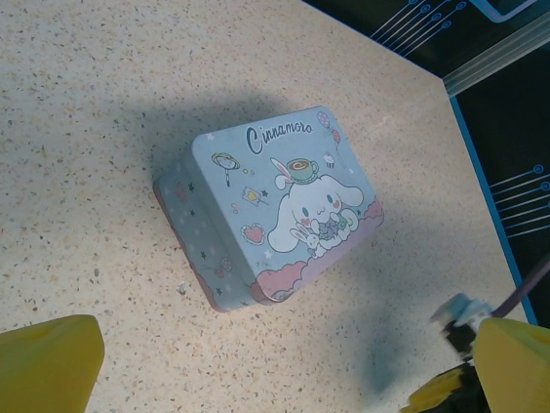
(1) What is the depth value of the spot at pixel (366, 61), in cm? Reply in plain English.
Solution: The range from the camera to the spot at pixel (366, 61) is 62.7 centimetres.
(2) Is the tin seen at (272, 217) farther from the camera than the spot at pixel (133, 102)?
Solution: no
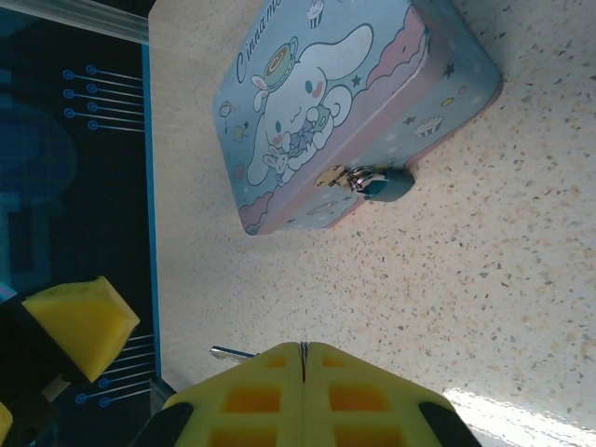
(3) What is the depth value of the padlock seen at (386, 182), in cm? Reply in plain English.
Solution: The range from the camera to the padlock seen at (386, 182) is 22.5 centimetres.
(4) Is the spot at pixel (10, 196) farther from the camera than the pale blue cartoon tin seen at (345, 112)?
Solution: yes
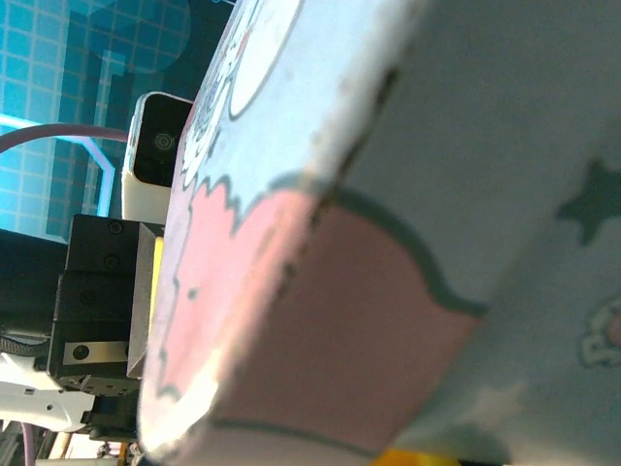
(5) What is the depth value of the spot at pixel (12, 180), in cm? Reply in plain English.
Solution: The range from the camera to the spot at pixel (12, 180) is 63.8 centimetres.
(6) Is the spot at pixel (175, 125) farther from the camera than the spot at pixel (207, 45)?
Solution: no
